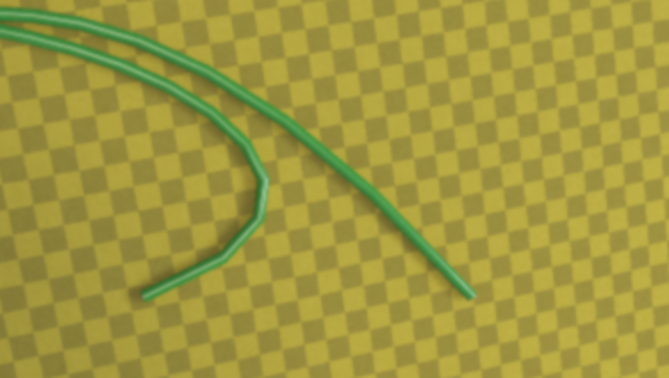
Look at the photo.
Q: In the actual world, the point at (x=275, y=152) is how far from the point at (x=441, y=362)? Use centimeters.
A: 10.5 centimeters.
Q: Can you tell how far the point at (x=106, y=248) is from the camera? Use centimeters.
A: 31.0 centimeters.
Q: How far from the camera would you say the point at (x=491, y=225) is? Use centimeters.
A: 36.0 centimeters.
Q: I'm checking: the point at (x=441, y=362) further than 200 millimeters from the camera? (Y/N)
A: Y.
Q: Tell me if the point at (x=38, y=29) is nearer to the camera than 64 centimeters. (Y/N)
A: Y.
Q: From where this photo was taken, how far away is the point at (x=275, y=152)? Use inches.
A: 12.9 inches.
